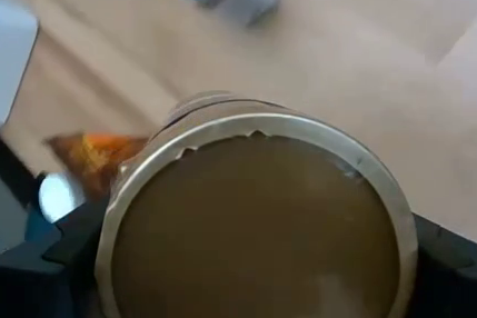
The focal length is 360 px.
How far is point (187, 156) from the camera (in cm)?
7.1
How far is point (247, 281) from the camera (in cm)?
7.3
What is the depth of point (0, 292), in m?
0.038
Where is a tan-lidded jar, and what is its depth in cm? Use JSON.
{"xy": [252, 236], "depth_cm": 7.2}
